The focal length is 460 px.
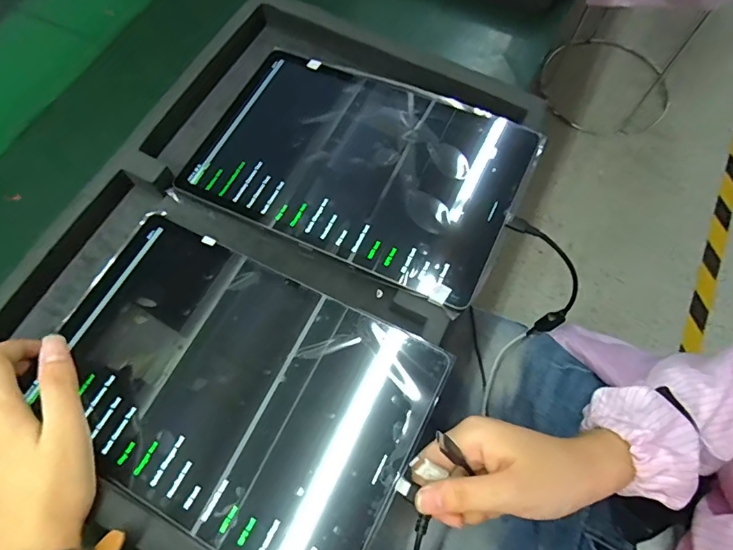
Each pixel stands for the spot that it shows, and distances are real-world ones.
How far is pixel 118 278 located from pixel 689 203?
141.1cm

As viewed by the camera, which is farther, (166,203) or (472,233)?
(166,203)

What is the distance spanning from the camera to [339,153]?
0.372 metres

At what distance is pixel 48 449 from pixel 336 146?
0.919 ft

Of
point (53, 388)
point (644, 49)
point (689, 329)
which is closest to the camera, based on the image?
point (53, 388)

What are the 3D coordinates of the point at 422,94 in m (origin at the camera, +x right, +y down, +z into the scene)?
(0.048, -0.154, 0.391)

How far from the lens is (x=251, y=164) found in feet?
1.229

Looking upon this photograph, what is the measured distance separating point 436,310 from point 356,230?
8.4 cm

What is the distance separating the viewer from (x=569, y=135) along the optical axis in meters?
1.292

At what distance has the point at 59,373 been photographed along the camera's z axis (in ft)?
0.888

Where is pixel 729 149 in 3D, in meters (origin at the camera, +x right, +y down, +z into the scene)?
(1.071, -0.370, 1.356)

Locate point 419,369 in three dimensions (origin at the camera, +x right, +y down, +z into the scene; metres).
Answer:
(0.035, 0.062, 0.302)

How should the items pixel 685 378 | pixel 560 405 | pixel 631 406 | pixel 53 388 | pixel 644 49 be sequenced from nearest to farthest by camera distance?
pixel 53 388 → pixel 631 406 → pixel 685 378 → pixel 560 405 → pixel 644 49

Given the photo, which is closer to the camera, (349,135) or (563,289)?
(349,135)

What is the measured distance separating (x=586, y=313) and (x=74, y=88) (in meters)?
1.097

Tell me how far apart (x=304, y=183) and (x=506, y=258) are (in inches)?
36.29

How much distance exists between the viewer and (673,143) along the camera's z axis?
1.314 m

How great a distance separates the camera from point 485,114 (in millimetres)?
382

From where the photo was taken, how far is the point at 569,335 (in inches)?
21.48

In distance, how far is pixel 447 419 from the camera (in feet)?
1.747

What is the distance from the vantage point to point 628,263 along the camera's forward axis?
1.194 metres

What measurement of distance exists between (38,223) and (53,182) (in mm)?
40

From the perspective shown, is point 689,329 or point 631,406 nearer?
point 631,406
